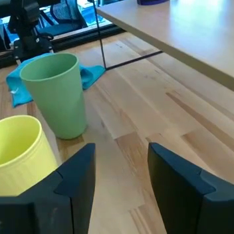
(1) What forward distance along the gripper's axis separates the fingertips from the green cup @ [57, 94]? In meters, please.
Solution: About 0.190 m
(2) sideways move needed to align with the green cup @ [57, 94]? In meters, please.
Solution: Left: 0.075 m
